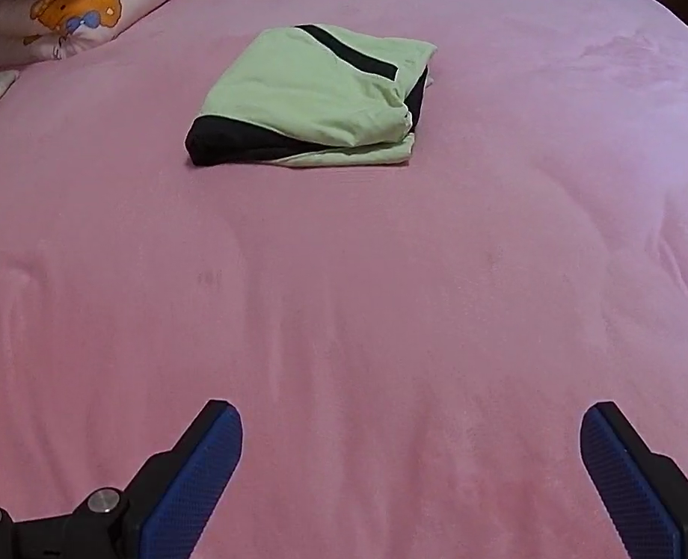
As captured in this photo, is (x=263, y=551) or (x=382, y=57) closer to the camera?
(x=263, y=551)

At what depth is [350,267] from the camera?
390mm

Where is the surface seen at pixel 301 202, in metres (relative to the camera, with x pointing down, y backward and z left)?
(-0.076, -0.450, 0.043)

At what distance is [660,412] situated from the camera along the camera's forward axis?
277mm

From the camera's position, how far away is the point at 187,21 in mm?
917

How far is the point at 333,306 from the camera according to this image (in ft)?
1.198

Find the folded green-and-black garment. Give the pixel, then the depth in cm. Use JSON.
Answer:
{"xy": [311, 96], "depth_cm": 49.1}

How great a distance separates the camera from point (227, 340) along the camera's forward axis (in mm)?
352

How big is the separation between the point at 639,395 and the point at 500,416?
0.116 m

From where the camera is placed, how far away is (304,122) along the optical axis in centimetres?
46.9

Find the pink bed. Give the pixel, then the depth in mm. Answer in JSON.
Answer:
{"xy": [408, 299], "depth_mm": 365}

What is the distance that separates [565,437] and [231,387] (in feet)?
0.792

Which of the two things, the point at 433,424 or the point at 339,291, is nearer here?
the point at 433,424

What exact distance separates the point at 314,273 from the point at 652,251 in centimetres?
33.2

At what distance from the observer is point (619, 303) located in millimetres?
350

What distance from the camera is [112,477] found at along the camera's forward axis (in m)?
0.284

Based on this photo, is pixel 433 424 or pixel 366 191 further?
pixel 366 191

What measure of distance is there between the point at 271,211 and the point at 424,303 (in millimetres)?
181

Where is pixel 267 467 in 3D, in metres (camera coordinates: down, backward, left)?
(0.123, -0.284, 0.053)
